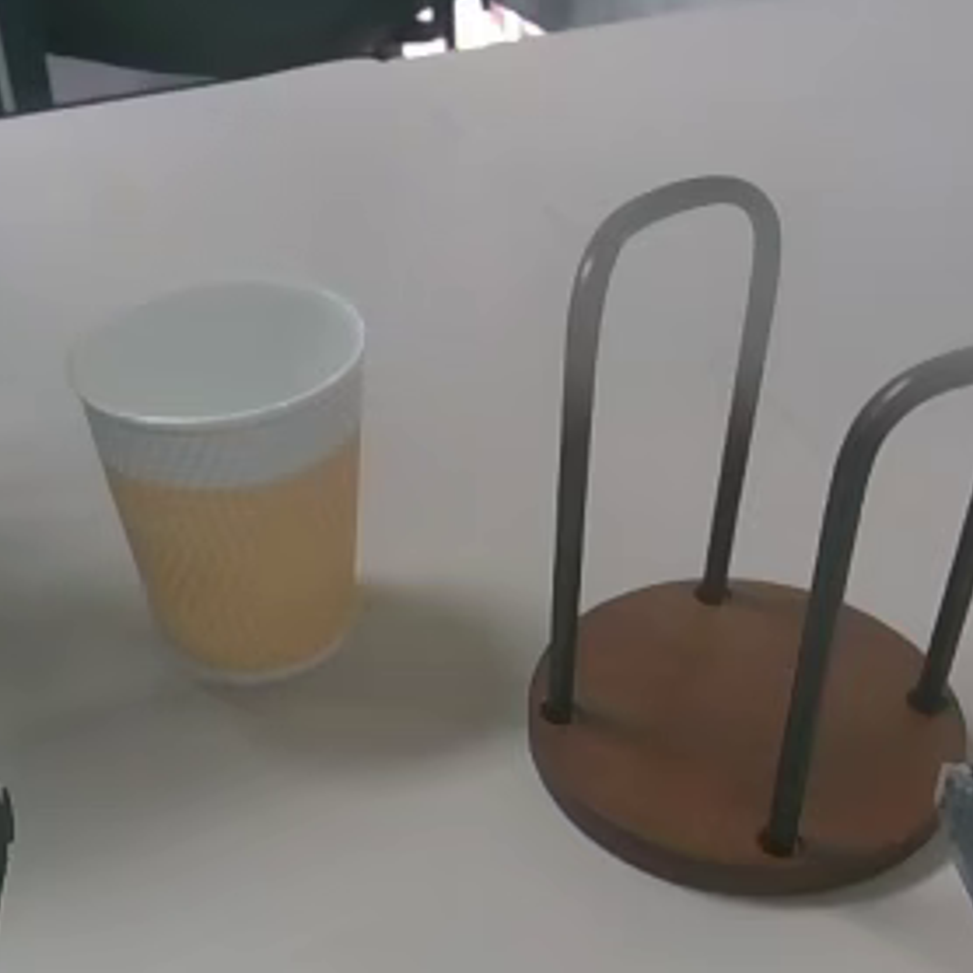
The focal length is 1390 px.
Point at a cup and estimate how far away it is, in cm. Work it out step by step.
Position in the image: (267, 372)
Endpoints: (217, 285), (217, 680)
Span in the image = 680 − 285 = 395 px
Actual span ≈ 10.1 cm
Distance from the camera = focal length × actual span / span in the image = 1390 × 10.1 / 395 = 35.5 cm
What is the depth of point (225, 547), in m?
0.336
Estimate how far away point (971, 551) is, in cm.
30.9
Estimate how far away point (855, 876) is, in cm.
30.6
